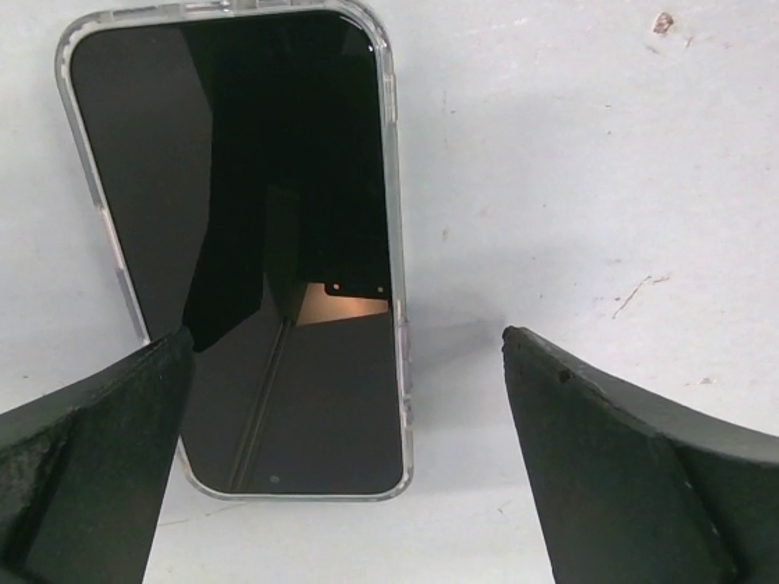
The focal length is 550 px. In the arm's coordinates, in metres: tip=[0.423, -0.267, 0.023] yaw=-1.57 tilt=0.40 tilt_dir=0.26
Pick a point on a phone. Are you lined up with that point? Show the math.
Phone: pixel (233, 121)
Going straight down, the gripper lands at: (350, 319)
Error right in the picture ~ -0.027 m
Error up in the picture ~ 0.055 m
Picture right, in the arm's axes = (cos(yaw), sin(yaw)) = (cos(-1.57), sin(-1.57)) = (0.001, -1.000)
Picture up, in the arm's axes = (-sin(yaw), cos(yaw)) = (1.000, 0.001)
Move = error right * picture right + error up * picture up = -0.027 * (0.001, -1.000) + 0.055 * (1.000, 0.001) = (0.055, 0.027) m
Goal = tip + move = (0.423, -0.267) + (0.055, 0.027) = (0.478, -0.240) m
Distance to move = sqrt(0.055**2 + 0.027**2) = 0.061 m
Lined up (within 0.02 m)? 0.061 >= 0.02, so no
